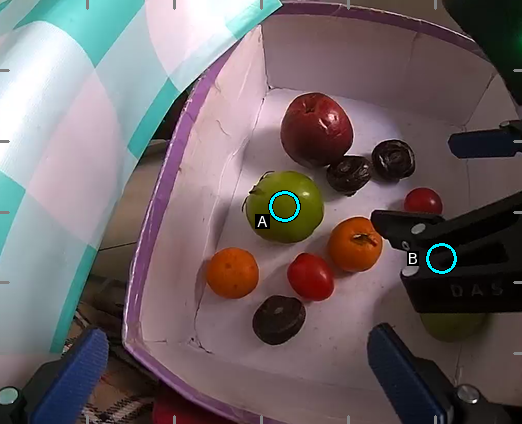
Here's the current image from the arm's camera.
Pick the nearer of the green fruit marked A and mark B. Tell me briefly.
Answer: Looks like mark B.
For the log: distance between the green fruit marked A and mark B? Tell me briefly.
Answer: About 0.139 metres.
